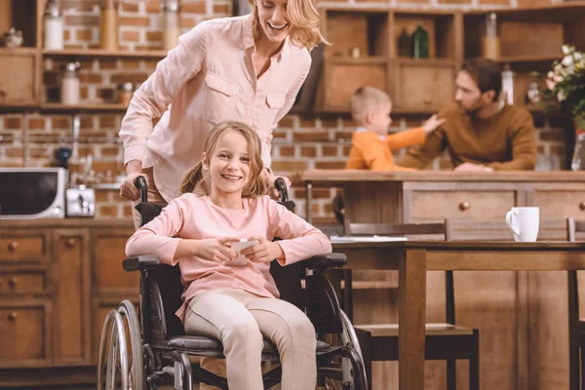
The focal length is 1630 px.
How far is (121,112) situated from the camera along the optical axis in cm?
888

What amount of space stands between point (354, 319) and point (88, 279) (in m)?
2.37

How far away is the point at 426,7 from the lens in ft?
30.6

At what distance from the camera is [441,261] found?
4191 millimetres

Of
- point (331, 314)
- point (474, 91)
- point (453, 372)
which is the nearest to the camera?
point (331, 314)

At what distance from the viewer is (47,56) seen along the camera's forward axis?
869cm

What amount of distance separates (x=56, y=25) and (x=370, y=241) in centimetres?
441

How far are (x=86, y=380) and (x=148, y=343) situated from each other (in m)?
4.35

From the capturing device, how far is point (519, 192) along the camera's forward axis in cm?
660

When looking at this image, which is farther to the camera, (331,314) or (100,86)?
(100,86)

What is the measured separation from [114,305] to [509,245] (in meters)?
4.07

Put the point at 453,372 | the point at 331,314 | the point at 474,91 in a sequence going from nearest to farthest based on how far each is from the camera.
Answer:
the point at 331,314 → the point at 453,372 → the point at 474,91

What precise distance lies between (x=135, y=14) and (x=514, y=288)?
3588 millimetres

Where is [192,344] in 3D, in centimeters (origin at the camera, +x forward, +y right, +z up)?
(361, -22, -33)

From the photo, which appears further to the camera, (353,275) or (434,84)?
(434,84)

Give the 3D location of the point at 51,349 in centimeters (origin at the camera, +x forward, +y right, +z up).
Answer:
(788, -116, -75)

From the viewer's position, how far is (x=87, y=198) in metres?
8.16

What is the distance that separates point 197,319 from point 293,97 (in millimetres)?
1171

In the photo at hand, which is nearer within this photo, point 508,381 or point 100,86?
point 508,381

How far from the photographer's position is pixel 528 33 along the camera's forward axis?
9386 mm

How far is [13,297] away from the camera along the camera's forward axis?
7.83 m

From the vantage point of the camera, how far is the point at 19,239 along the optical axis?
7.83m

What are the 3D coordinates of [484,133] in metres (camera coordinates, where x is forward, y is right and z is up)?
(7.71, 0.91, 0.29)
